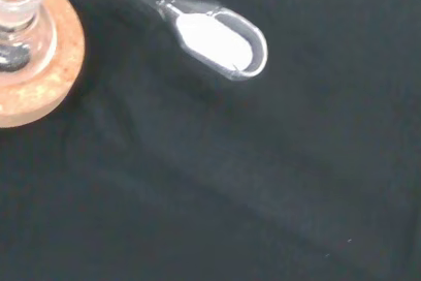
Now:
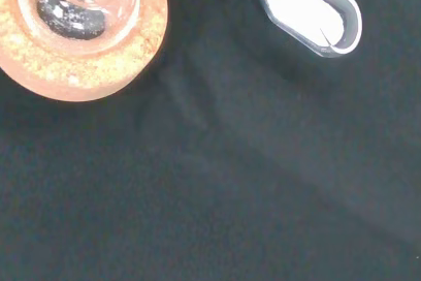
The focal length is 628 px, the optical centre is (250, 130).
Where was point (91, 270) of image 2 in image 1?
[21, 278]
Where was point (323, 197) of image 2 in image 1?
[238, 205]
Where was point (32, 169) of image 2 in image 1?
out of view
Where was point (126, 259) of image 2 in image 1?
[54, 268]
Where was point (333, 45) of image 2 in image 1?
[242, 70]
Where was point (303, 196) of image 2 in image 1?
[220, 205]
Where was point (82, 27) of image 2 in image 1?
[5, 61]
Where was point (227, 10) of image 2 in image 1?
[144, 42]
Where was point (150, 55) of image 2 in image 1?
[68, 83]
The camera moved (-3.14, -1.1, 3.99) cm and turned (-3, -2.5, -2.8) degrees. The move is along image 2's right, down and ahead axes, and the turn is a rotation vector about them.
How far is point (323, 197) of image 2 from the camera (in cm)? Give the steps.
Match in image 1: (238, 205)
Lens distortion: small
With the camera's turn undone = (238, 205) rotated by (3, 2.5, 2.8) degrees = (263, 172)
Parallax in x = 263 − 323 = -60 px
Pixels from centre = 263 − 250 = 13 px
Depth = (focal length × move right − pixels from centre × move ahead) ÷ parallax = (628 × (-3.14) − 13 × 3.99) ÷ (-60) = (-1971.92 − 51.87) ÷ (-60) = -2023.79 ÷ (-60) = 33.7 cm
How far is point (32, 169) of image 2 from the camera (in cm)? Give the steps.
Match in image 1: out of view, so can't triangulate
Depth by eye ≈ 28.0 cm
